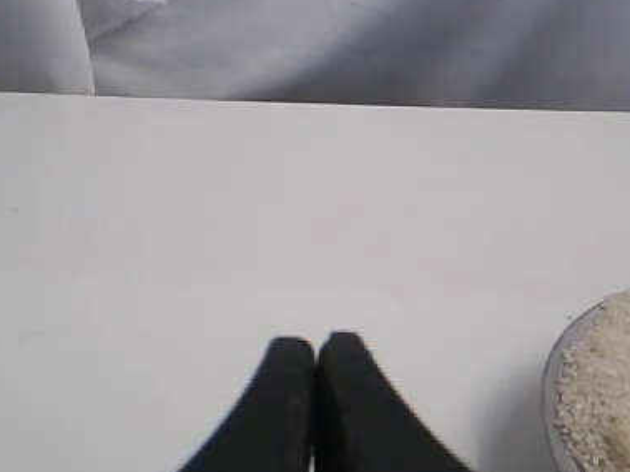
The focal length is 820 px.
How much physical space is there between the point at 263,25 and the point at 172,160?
0.821ft

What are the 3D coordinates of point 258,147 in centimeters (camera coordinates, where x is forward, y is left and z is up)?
(60.0, 4.2, 6.6)

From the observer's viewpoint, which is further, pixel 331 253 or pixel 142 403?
pixel 331 253

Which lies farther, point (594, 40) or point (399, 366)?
point (594, 40)

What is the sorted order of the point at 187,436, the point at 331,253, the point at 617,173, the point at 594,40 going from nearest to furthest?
1. the point at 187,436
2. the point at 331,253
3. the point at 617,173
4. the point at 594,40

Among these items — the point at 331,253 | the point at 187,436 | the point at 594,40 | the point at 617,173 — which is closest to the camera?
the point at 187,436

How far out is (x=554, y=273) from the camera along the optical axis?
1.583 ft

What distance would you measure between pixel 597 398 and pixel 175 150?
0.357 metres

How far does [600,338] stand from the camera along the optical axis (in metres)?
0.366

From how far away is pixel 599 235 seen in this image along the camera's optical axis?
20.42 inches

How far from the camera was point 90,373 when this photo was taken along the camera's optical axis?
1.318 ft

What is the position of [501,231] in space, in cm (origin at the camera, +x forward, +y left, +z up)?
(51.8, -11.7, 0.3)

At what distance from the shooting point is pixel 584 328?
1.205 feet

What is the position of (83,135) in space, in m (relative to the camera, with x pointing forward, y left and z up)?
(0.610, 0.173, 0.075)

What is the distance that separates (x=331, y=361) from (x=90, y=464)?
281mm

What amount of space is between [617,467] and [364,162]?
0.315 metres

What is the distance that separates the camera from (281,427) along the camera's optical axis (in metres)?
0.090

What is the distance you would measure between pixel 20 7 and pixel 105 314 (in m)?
0.360

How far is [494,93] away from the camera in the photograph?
0.884 m

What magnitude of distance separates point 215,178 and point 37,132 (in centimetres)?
15.3

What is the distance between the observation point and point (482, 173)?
22.72 inches

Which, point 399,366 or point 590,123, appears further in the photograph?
point 590,123

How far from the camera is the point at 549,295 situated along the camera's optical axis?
0.463 meters
